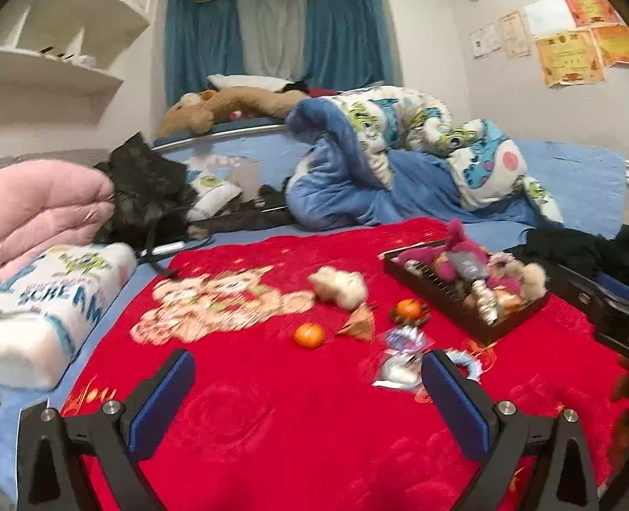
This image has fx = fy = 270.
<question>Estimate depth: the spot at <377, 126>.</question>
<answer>Roughly 97.4 cm.</answer>
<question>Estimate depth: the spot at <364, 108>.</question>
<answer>Roughly 95.7 cm.</answer>
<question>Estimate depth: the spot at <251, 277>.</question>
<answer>Roughly 61.4 cm.</answer>
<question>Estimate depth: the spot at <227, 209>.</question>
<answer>Roughly 131.5 cm.</answer>
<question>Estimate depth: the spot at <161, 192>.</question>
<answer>Roughly 97.6 cm.</answer>
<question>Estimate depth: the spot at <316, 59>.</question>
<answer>Roughly 167.8 cm.</answer>
